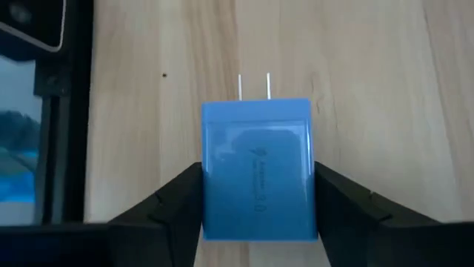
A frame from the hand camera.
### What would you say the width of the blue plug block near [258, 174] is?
42 millimeters.

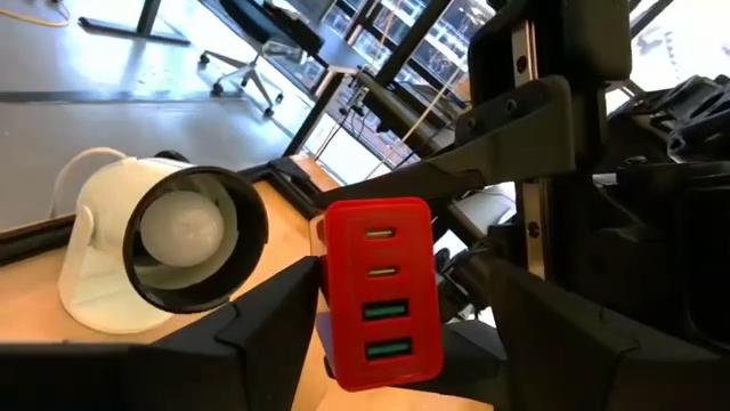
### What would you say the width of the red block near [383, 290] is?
28 millimeters.

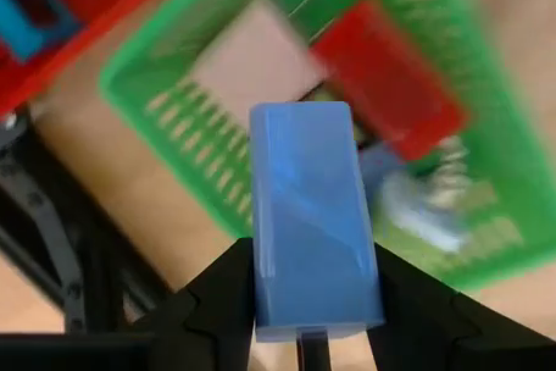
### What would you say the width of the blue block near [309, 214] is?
25 millimeters.

